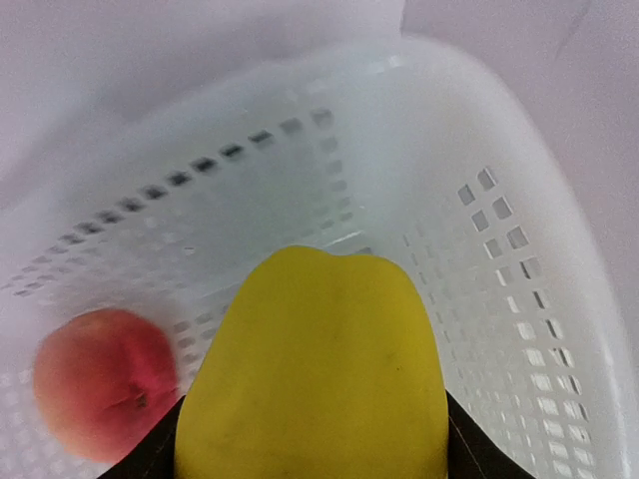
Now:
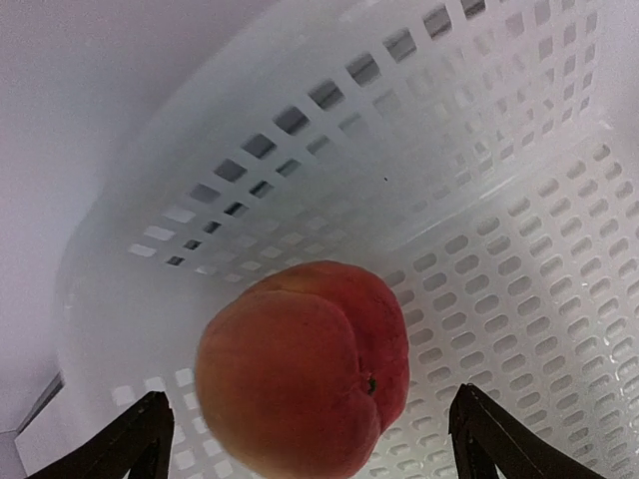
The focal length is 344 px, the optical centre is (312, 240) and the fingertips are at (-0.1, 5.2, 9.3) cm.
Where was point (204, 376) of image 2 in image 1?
[37, 379]
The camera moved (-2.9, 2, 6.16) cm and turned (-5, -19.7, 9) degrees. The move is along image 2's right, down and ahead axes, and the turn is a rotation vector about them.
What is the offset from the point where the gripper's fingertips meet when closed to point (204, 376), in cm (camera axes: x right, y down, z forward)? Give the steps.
In image 1: (37, 379)
Lens distortion: too large to triangulate
Depth ≈ 9.9 cm
Right of the camera ≈ -3.4 cm
Down from the camera ≈ 4.3 cm
Offset = (right, down, depth) - fingertips = (-3.4, 4.3, 9.9) - (-0.1, 5.2, 9.3) = (-3.3, -0.9, 0.6) cm
Would the fingertips close on that exact spot? maybe
